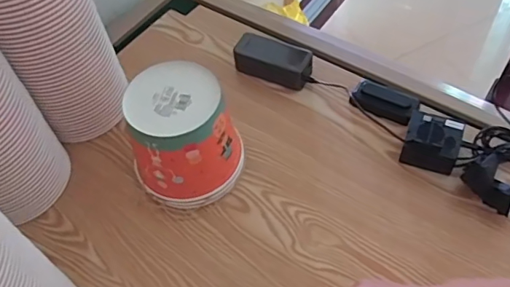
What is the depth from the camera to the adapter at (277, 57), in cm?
84.7
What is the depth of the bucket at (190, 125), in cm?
69.4
